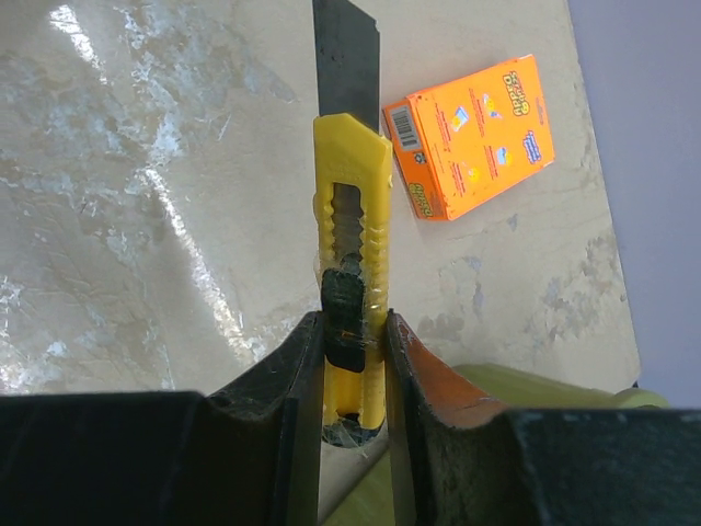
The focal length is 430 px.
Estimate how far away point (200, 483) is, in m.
0.04
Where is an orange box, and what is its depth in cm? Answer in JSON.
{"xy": [471, 136], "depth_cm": 35.8}
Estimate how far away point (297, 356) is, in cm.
10.2
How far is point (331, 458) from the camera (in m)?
0.37
